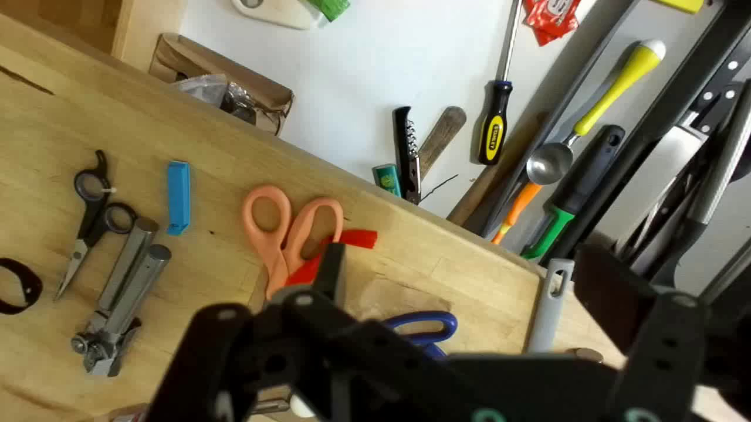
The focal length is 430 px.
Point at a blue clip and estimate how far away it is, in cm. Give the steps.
Position in the image: (178, 170)
Edges: (178, 235), (179, 161)
Apparent span = √((179 - 178)² + (235 - 161)²) = 74 px
Physical span ≈ 6.4 cm
Distance from the camera = focal length · physical span / apparent span = 430 · 6.4 / 74 = 37.2 cm
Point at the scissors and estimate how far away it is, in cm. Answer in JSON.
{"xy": [92, 186], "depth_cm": 36.4}
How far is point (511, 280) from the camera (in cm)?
36.5
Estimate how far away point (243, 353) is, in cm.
10.3
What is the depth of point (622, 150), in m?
0.493
